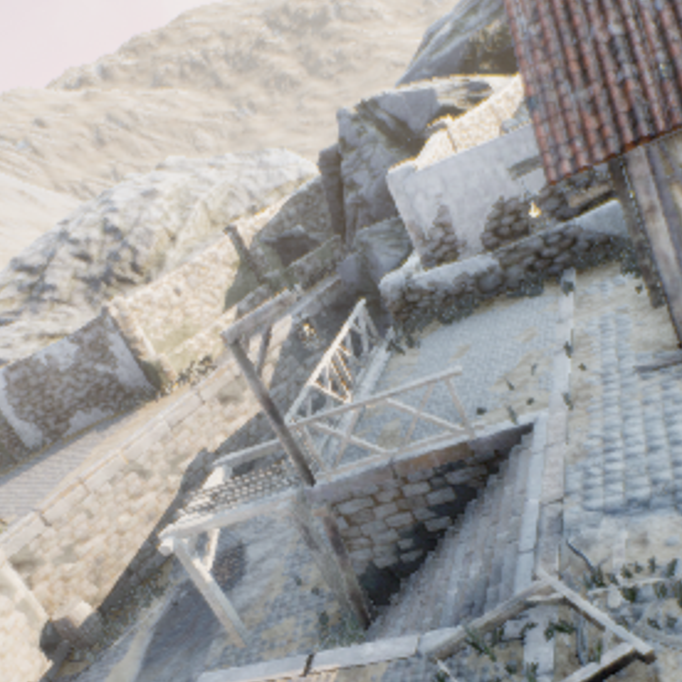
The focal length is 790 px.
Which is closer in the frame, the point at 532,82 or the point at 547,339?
the point at 532,82

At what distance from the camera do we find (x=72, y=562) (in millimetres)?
20000

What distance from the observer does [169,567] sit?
21.3 meters

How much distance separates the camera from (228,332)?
41.1 ft

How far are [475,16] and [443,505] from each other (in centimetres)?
2376

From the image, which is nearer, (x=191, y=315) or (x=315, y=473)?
(x=315, y=473)

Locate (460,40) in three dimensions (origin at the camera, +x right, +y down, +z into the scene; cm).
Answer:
(411, -1017, 3142)

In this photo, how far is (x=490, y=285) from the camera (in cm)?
1824

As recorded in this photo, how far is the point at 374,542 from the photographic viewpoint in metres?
13.4

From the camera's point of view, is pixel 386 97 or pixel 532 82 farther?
pixel 386 97

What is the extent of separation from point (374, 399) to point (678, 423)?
14.1 ft

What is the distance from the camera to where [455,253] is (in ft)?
61.7

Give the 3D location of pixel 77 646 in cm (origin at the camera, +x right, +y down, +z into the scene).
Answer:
(-676, 777, 1873)

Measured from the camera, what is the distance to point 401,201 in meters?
18.7

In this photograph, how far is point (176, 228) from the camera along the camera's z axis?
3539 centimetres

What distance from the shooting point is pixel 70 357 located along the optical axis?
26370 millimetres

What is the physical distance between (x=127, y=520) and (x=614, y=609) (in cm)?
1664

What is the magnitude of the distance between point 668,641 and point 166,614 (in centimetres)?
1468

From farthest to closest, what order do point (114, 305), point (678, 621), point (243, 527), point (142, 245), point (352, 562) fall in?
point (142, 245)
point (114, 305)
point (243, 527)
point (352, 562)
point (678, 621)

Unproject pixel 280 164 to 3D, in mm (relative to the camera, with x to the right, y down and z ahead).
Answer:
(-2986, -7805, 39626)

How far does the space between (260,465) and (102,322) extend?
6.96 m

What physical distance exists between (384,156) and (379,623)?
705 inches

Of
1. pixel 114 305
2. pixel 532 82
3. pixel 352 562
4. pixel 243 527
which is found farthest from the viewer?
pixel 114 305
